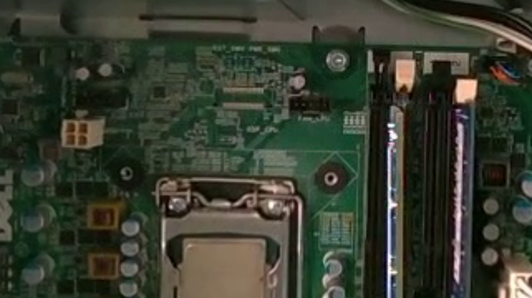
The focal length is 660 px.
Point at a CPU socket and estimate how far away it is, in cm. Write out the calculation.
Location: (231, 272)
Edges: (161, 273), (300, 273)
Size in the image = 300 - 161 = 139 px
True size ≈ 5.0 cm
Distance = focal length * true size / size in the image = 660 * 5.0 / 139 = 23.7 cm
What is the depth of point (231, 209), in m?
0.237
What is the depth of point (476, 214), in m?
0.233
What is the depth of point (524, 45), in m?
0.231
